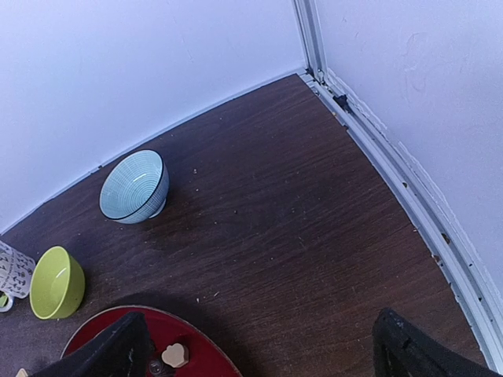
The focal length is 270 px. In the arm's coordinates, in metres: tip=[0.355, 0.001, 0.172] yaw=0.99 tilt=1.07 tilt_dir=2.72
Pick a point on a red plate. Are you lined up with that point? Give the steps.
Red plate: pixel (208, 361)
Spot straight below the gripper: (310, 343)
Offset right in the image ≈ -0.100 m
Offset up in the image ≈ -0.017 m
Image right, in the arm's axes = (cos(yaw), sin(yaw)) = (cos(0.99), sin(0.99)) = (0.549, 0.836)
Image up, in the arm's axes = (-sin(yaw), cos(yaw)) = (-0.836, 0.549)
Move = offset right × image right + offset up × image up = -0.100 × (0.549, 0.836) + (-0.017) × (-0.836, 0.549) = (-0.041, -0.093) m
New position = tip + move = (0.355, 0.001) + (-0.041, -0.093) = (0.314, -0.092) m
Distance to move = √((-0.041)² + (-0.093)²) = 0.102 m
Lined up (within 0.02 m)? 0.102 ≥ 0.02, so no
